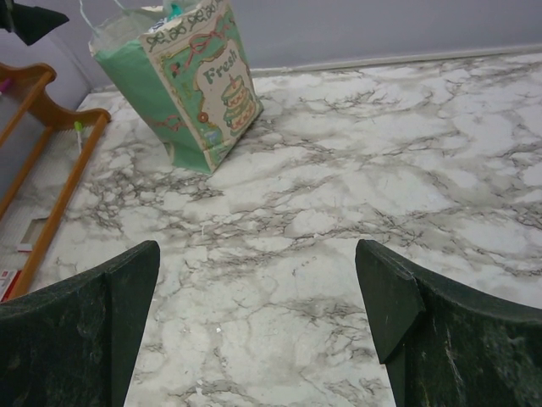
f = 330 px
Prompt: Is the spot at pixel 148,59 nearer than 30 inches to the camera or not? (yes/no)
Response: Yes.

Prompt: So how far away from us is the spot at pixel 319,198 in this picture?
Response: Approximately 21.1 inches.

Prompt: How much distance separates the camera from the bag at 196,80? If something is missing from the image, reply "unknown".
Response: Approximately 20.5 inches.

